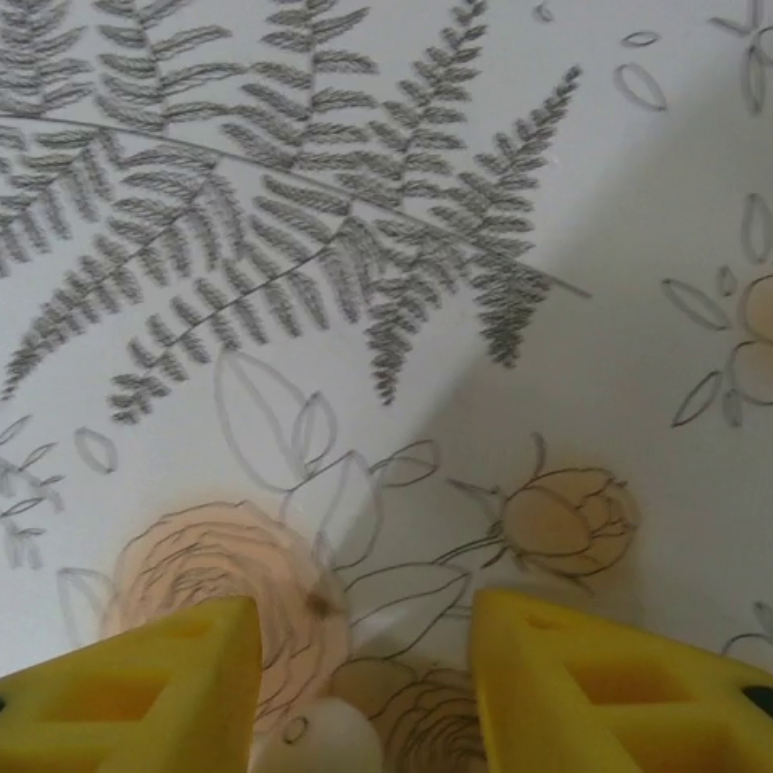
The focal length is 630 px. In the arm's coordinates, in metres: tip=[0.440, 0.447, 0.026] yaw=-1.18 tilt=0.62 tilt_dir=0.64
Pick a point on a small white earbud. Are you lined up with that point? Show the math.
Small white earbud: at (324, 744)
Going straight down, the gripper lands at: (372, 620)
Error right in the image ≈ -0.007 m
Error up in the image ≈ -0.017 m
Image right, in the arm's axes = (cos(yaw), sin(yaw)) = (cos(-1.18), sin(-1.18)) = (0.381, -0.925)
Image up, in the arm's axes = (-sin(yaw), cos(yaw)) = (0.925, 0.381)
Move = error right × image right + error up × image up = -0.007 × (0.381, -0.925) + (-0.017) × (0.925, 0.381) = (-0.018, 0.000) m
Goal = tip + move = (0.440, 0.447) + (-0.018, 0.000) = (0.422, 0.447) m
Length of the move = √((-0.018)² + 0.000²) = 0.018 m
Lined up (within 0.02 m)? 0.018 < 0.02, so yes
